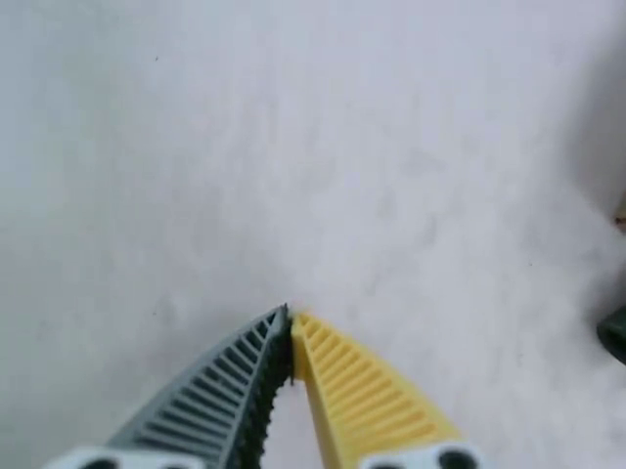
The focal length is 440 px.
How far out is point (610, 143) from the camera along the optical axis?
0.570ft

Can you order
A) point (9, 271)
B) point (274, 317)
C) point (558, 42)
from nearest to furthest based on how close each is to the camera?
point (274, 317) < point (9, 271) < point (558, 42)

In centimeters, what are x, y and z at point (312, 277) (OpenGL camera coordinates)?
(-0.1, -1.5, -15.9)

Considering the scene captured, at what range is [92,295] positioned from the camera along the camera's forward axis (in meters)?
0.154

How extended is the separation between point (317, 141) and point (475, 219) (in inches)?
2.61

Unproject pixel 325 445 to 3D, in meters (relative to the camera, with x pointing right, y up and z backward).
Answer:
(0.002, -0.044, -0.092)

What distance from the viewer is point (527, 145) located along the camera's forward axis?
0.172 meters

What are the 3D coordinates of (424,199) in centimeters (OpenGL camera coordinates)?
(4.1, 1.4, -16.6)

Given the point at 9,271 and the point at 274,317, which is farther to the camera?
the point at 9,271

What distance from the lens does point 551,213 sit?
167 millimetres

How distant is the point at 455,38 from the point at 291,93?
0.230 ft

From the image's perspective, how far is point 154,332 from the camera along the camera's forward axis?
15.3 cm

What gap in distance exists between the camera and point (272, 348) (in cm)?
11.5

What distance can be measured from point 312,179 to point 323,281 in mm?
38

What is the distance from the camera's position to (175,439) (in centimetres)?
8.3

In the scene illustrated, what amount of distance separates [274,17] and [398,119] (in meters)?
0.064

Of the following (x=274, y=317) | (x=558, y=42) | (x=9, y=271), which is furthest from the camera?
(x=558, y=42)

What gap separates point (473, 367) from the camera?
15.6 centimetres

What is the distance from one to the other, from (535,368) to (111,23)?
20.4 centimetres

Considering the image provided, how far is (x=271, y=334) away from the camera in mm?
118

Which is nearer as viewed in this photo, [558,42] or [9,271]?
[9,271]

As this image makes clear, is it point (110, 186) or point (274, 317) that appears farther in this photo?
point (110, 186)

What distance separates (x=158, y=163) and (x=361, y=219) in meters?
0.077
